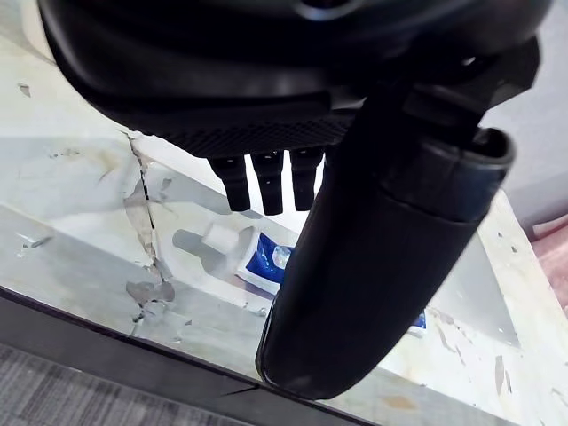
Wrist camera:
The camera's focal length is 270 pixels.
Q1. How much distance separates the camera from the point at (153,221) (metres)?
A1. Somewhere near 0.188 m.

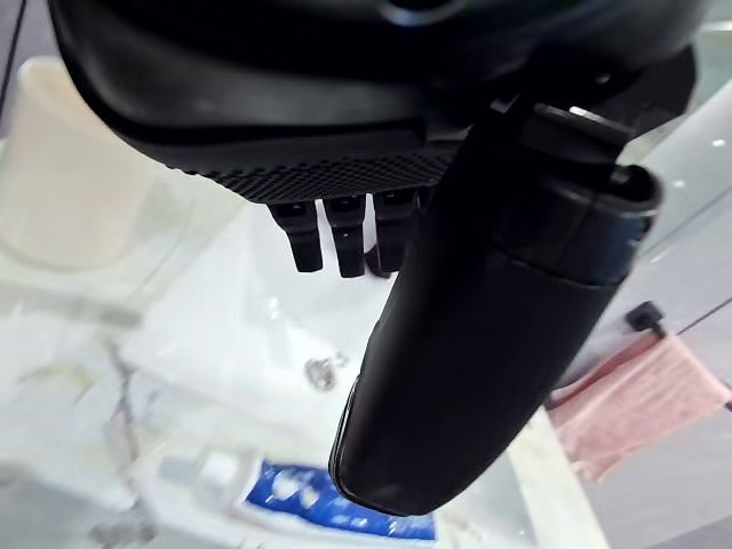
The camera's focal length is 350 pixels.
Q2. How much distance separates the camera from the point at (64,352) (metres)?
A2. Somewhere near 0.231 m.

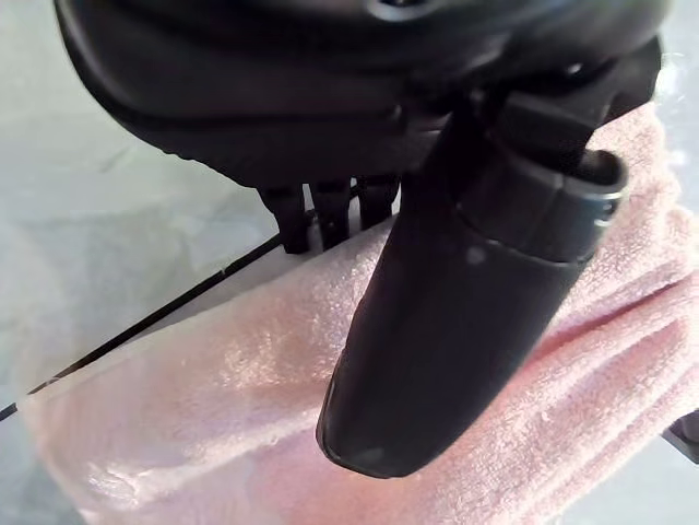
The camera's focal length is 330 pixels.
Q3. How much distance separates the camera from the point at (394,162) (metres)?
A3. Somewhere near 0.075 m.

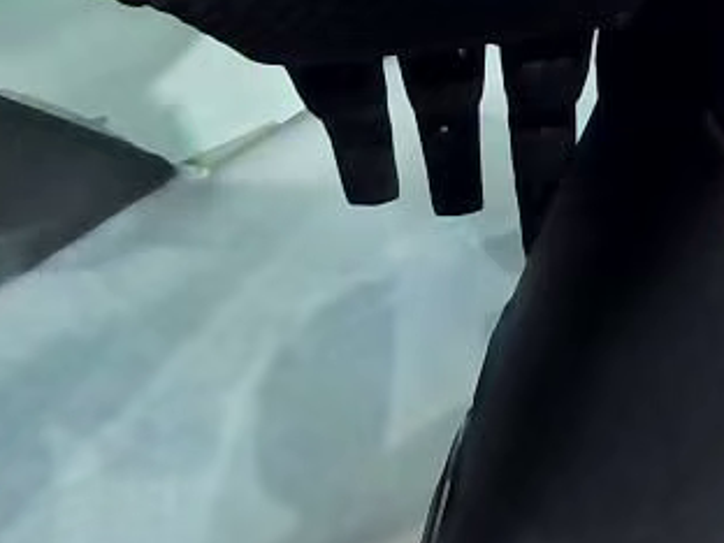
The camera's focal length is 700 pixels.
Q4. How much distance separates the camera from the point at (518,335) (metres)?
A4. Somewhere near 0.072 m.

